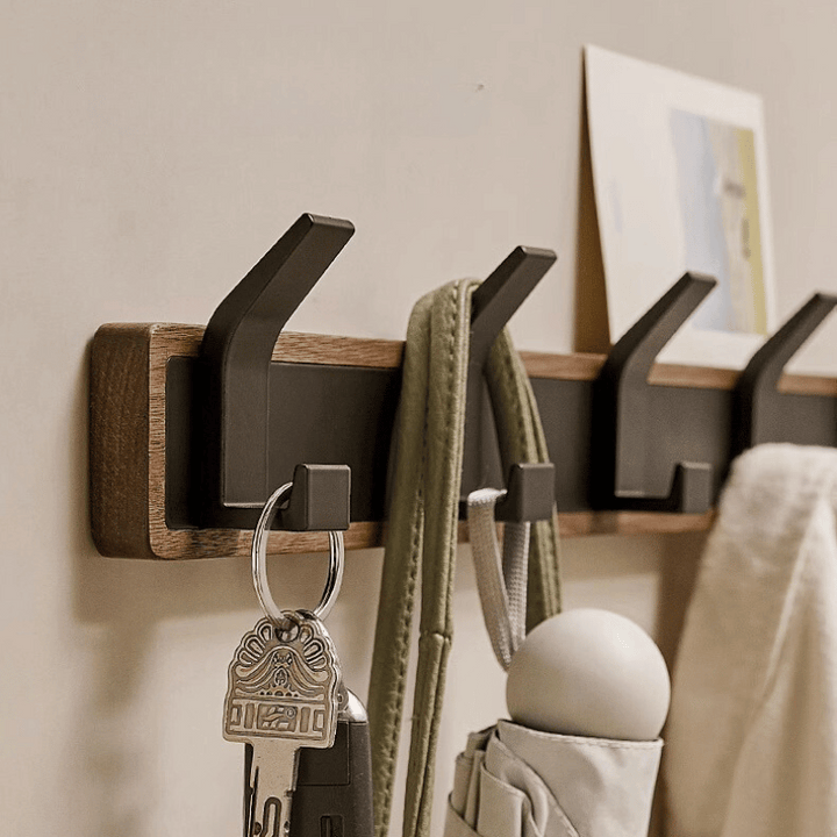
Is the key ring's width under 20 mm?
No.

Jaw opening for the silver key, in millimetres? Roughly is fine. Number only.
28

What is the true length of the silver key, not its size in pixels, in millimetres? Roughly is fine. Number only.
57

Looking at this photo, what's the depth of the walnut wood plank, in millimetres? Roughly is fine. Number only.
522

Give an estimate of the distance between the walnut wood plank at 148,440 and the silver key at 280,710. Give it in millimetres. Roughly is fine. Number only.
77

